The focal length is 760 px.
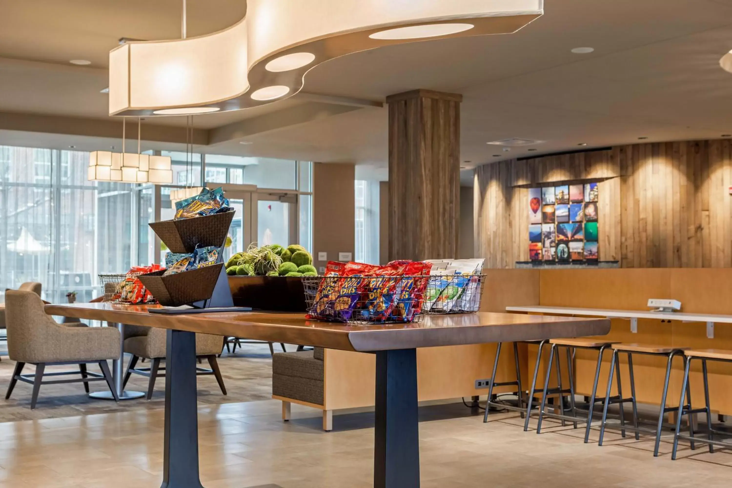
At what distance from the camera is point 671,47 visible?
6.48 meters

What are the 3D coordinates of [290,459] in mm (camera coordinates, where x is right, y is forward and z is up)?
(-422, 4293, -1213)

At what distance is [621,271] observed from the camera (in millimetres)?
5715

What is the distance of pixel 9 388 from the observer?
6508 mm

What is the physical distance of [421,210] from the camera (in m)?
7.93

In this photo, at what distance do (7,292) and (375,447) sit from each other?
5059 mm

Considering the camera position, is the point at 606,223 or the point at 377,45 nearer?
the point at 377,45

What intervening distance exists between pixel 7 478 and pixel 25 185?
9035 millimetres

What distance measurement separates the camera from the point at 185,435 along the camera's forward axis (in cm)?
300

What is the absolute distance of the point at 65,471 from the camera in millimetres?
4047

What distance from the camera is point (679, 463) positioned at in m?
4.30

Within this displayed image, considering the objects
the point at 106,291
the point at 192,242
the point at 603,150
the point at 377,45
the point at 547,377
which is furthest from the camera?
the point at 603,150

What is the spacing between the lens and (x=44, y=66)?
746 cm

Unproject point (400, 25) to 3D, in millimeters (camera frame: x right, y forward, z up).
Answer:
(71, 1589, 456)

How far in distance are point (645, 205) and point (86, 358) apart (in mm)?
8703

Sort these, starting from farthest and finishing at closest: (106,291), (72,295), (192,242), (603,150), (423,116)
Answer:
(603,150) > (72,295) > (423,116) > (106,291) > (192,242)

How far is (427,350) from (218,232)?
3176 millimetres

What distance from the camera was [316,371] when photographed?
16.8 ft

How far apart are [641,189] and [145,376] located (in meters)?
8.03

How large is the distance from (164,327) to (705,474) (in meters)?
3.13

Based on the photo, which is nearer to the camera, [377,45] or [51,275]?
[377,45]

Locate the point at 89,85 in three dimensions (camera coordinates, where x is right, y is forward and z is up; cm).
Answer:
(-304, 841, 175)

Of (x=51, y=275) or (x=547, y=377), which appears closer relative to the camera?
(x=547, y=377)
